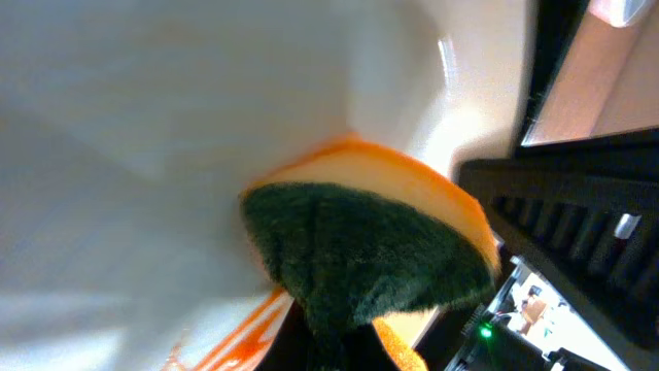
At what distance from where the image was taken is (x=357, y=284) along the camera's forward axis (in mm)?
73

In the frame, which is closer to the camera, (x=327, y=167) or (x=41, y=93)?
(x=41, y=93)

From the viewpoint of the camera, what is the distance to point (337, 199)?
0.243 ft

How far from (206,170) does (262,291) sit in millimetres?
43

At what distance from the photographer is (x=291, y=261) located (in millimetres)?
74

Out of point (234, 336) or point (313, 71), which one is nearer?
point (313, 71)

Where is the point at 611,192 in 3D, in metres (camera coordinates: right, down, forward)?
(0.065, 0.001, 0.077)

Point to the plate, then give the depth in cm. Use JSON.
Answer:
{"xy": [154, 113], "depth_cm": 5.8}

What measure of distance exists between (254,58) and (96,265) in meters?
0.049

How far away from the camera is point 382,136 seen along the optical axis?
10.0 cm

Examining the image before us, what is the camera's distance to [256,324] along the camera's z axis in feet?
0.328

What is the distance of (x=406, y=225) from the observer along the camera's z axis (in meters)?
0.075

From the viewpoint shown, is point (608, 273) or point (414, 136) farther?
point (414, 136)

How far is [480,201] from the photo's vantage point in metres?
0.112

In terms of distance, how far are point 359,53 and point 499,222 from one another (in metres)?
0.069

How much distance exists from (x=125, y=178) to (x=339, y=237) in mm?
43

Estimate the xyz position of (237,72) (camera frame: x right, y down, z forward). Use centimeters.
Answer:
(-1.8, -2.2, 6.4)

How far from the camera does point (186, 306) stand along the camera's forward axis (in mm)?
80
